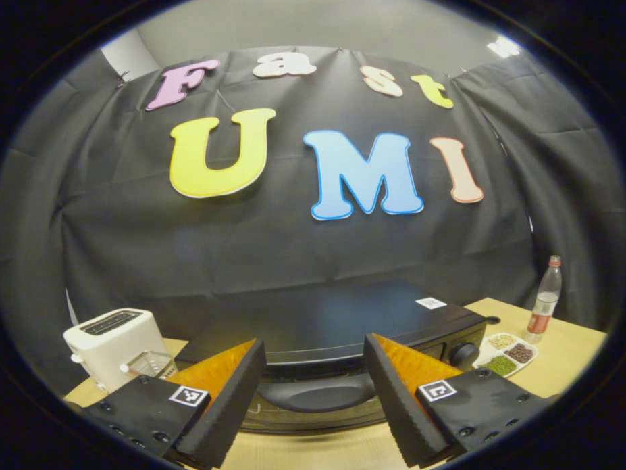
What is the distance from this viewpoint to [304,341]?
0.21m

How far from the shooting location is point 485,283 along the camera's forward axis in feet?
1.96

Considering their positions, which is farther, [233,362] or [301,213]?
[301,213]

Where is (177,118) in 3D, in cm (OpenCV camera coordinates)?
(-48.2, -48.9, 55.8)

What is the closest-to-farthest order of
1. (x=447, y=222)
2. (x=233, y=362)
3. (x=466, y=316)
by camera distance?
(x=233, y=362) → (x=466, y=316) → (x=447, y=222)

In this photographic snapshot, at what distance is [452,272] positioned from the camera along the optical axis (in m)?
0.59

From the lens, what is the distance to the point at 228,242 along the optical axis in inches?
21.44

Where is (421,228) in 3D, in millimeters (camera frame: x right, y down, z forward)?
(334, -23, 605)

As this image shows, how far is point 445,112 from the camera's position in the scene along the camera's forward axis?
0.72 meters

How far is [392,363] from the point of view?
0.315 ft

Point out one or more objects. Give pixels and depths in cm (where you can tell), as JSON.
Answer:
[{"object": "plate", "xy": [503, 353]}, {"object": "white toaster", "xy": [111, 342]}, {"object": "black electric oven", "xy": [340, 319], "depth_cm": 25.8}, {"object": "bottle", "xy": [544, 300]}]

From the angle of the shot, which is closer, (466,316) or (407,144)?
(466,316)

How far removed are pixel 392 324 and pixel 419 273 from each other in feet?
1.41

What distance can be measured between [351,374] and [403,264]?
48.2 cm

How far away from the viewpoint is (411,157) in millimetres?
643

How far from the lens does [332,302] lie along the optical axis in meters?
0.33

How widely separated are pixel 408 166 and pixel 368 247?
344 mm

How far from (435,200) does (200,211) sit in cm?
72.3
